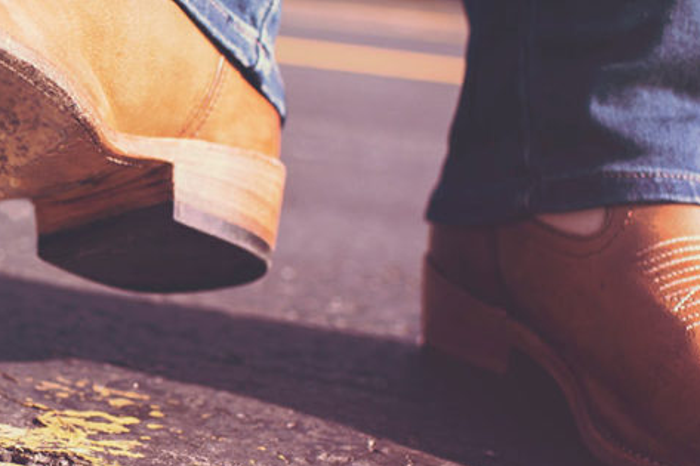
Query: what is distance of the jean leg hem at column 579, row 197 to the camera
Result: 91.7 centimeters.
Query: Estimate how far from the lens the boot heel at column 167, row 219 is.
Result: I'd say 88.8 centimeters.
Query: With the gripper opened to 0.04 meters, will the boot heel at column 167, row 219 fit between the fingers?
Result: nope
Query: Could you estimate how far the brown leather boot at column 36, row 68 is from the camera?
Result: Close to 78.2 centimeters.
